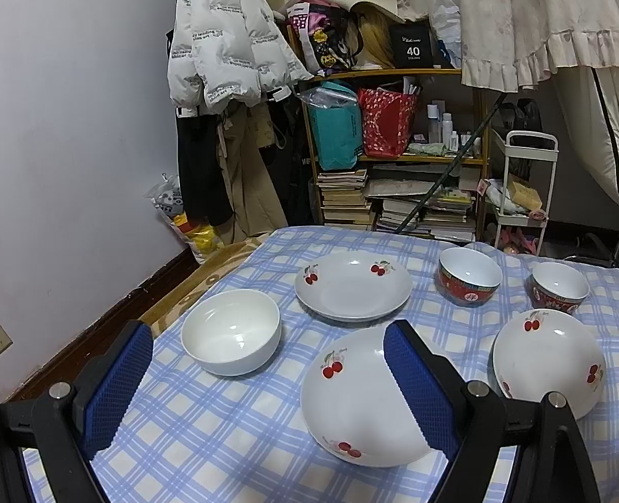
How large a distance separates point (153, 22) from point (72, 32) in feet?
1.34

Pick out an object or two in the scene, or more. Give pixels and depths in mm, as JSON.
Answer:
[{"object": "blue checked tablecloth", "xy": [223, 477], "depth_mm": 265}, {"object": "white jacket", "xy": [223, 33], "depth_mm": 743}, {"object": "white cart", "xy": [523, 201], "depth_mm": 846}, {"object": "plain white bowl", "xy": [230, 331], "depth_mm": 447}]

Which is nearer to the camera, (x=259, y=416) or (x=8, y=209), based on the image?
(x=259, y=416)

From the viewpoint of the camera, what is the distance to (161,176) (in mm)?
1219

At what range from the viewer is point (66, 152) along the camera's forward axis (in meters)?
0.82

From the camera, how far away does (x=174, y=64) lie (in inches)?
31.98

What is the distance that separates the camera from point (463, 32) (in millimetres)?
748

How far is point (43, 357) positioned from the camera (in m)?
0.81

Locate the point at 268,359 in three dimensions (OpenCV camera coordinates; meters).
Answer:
(-0.052, 0.148, 0.410)

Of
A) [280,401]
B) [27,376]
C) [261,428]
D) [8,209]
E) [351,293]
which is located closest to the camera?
[261,428]

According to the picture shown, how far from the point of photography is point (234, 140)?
3.623ft

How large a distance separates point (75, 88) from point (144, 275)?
2.757ft

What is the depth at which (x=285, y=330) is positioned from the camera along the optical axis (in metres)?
0.46

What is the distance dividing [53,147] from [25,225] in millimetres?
294

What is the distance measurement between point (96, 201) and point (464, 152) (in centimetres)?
134.8

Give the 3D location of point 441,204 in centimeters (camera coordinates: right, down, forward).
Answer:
(52.1, -17.7, 114.7)

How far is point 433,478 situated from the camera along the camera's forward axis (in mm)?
243

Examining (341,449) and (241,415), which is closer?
(341,449)
